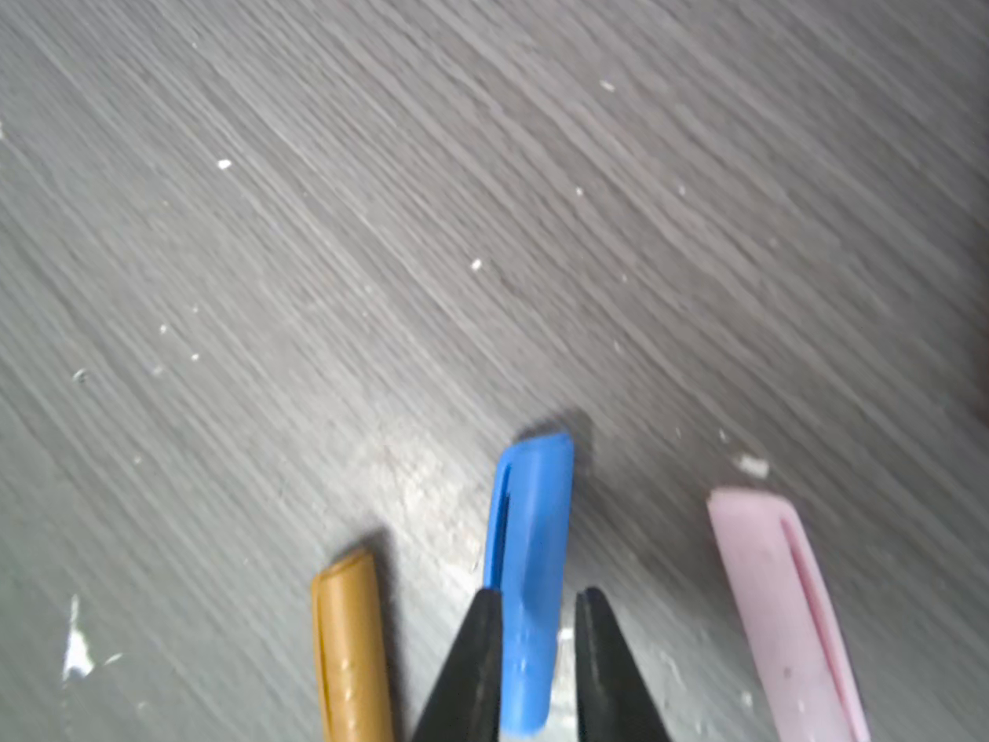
**Question:** Sliding the pink cap at <792, 629> toward the blue cap at <536, 469>? Push it left or right, as the camera sees it?
**Answer:** left

**Question:** Of the blue cap at <536, 469> and the pink cap at <792, 629>, how many sit further right in the photo than the pink cap at <792, 629>: one or none?
**Answer:** none

